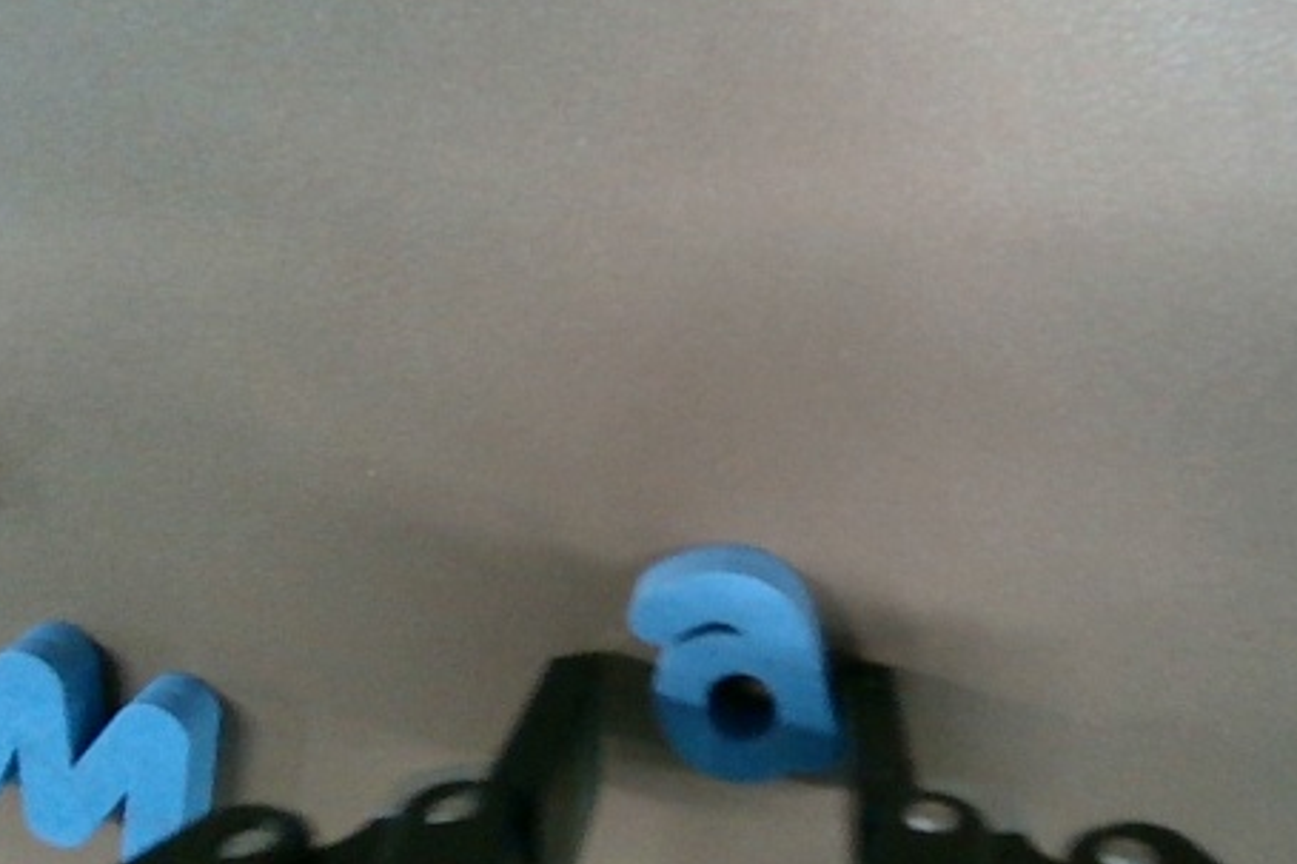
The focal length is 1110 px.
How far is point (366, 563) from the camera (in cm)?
15.4
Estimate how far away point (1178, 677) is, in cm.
15.0
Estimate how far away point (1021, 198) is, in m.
0.133
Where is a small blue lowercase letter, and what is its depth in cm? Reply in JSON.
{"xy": [734, 665], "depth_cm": 14.5}
